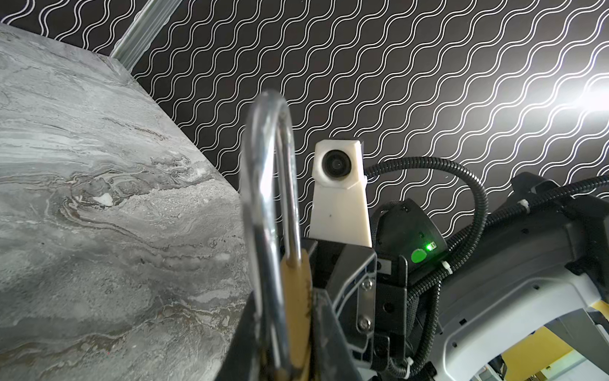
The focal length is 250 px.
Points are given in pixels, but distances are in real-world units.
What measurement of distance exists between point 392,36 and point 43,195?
0.626m

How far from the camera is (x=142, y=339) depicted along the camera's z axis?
0.770 feet

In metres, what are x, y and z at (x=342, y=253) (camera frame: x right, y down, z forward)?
(0.024, 0.038, 0.168)

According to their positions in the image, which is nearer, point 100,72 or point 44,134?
point 44,134

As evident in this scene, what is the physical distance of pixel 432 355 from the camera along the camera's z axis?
1.025 feet

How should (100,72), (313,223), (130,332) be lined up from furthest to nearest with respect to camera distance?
(100,72) → (130,332) → (313,223)

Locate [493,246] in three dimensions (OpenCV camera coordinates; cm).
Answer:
(20.3, 5.4, 28.5)

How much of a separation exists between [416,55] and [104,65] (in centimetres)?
66.0

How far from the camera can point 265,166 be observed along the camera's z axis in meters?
0.059

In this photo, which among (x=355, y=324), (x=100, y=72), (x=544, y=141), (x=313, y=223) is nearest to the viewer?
(x=355, y=324)

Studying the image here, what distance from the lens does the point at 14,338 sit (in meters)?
0.169

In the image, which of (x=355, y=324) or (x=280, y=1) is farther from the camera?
(x=280, y=1)

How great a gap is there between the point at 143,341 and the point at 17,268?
0.115 m

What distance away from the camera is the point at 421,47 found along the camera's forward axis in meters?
0.523

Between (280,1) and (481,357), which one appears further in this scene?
(280,1)

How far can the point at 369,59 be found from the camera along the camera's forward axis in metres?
0.537

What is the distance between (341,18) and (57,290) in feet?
2.008

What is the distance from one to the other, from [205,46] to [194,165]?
28.6 centimetres

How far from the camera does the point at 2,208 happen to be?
20.1 cm

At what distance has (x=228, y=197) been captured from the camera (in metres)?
0.530

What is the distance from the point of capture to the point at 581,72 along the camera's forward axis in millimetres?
511

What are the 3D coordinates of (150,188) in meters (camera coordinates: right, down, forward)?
(-0.233, -0.004, 0.359)

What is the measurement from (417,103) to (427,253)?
41.3 cm
